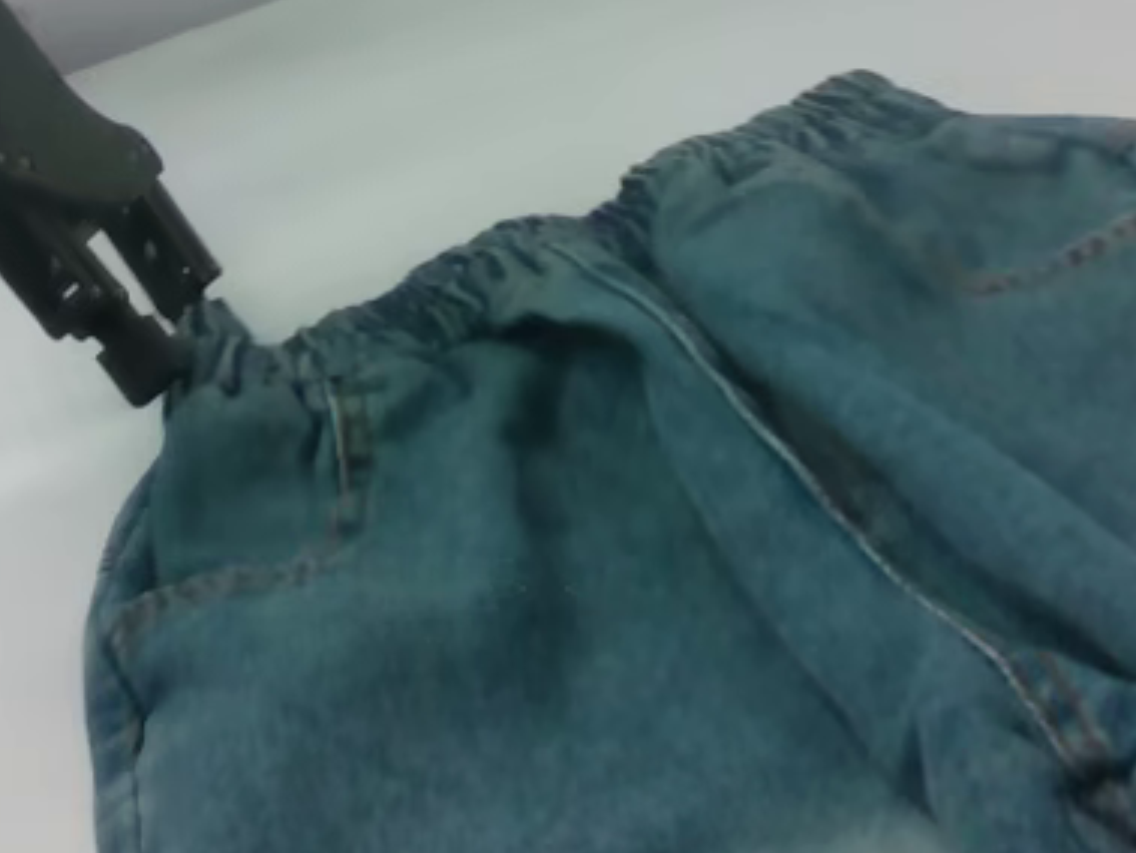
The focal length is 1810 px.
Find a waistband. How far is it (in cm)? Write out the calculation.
Location: (461, 292)
Edges: (193, 373), (937, 105)
Apparent size = √((937 - 193)² + (373 - 105)²) = 791 px
Physical size ≈ 23.6 cm
Depth = focal length × physical size / apparent size = 1810 × 23.6 / 791 = 54.0 cm
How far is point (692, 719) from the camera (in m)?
0.372
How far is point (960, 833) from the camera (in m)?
0.324
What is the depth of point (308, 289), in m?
0.585
